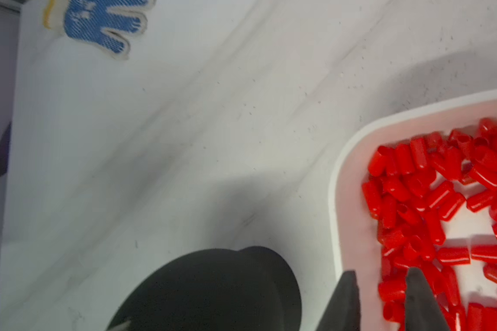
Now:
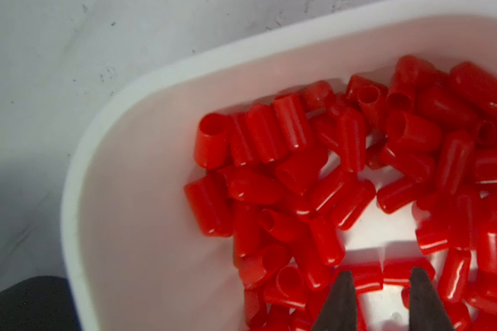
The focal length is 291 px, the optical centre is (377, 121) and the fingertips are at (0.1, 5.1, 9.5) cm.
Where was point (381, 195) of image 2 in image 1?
[469, 201]
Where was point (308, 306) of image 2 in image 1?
[420, 271]
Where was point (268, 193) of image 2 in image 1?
[403, 194]
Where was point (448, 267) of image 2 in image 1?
out of view
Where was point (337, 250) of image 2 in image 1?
[441, 235]
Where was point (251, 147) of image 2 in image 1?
[396, 165]
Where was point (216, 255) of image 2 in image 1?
[369, 229]
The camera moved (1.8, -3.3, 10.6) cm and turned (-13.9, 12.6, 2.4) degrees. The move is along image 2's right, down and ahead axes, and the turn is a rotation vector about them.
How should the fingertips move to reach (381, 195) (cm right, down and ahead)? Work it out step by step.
Same point in image 1: (469, 201)
Lens distortion: small
Corrected for the turn = (469, 201) rotated by (13.9, -12.6, -2.4) degrees = (402, 124)
Parallax in y = 124 - 195 = -71 px
Pixels from centre = 124 - 121 = 3 px
Depth = (focal length * move down - pixels from centre * move ahead) / parallax = (291 * (-3.3) - 3 * 10.6) / (-71) = (-960.3 - 31.8) / (-71) = -992.1 / (-71) = 14.0 cm
Right of the camera ~ 0.2 cm
Down from the camera ~ 3.3 cm
Offset = (right, down, depth) - fingertips = (0.2, 3.3, 14.0) - (0.1, 5.1, 9.5) = (0.1, -1.8, 4.5) cm
If I closed now, would that point be between the fingertips? no
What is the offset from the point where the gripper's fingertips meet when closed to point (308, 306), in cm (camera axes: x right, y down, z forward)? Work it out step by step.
Same point in image 1: (420, 271)
Lens distortion: small
Corrected for the turn = (420, 271) rotated by (13.9, -12.6, -2.4) degrees = (359, 189)
Parallax in y = 189 - 306 = -117 px
Pixels from centre = 189 - 121 = 68 px
Depth = (focal length * move down - pixels from centre * move ahead) / parallax = (291 * (-3.3) - 68 * 10.6) / (-117) = (-960.3 - 720.8) / (-117) = -1681.1 / (-117) = 14.4 cm
Right of the camera ~ -3.4 cm
Down from the camera ~ 8.6 cm
Offset = (right, down, depth) - fingertips = (-3.4, 8.6, 14.4) - (0.1, 5.1, 9.5) = (-3.5, 3.5, 4.9) cm
If I closed now, would that point be between the fingertips? no
